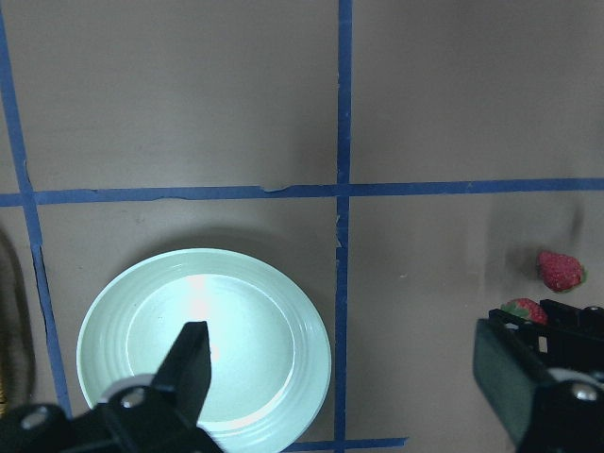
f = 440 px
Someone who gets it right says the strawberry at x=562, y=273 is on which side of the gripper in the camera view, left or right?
Right.

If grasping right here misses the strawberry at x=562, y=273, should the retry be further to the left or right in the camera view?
Right.

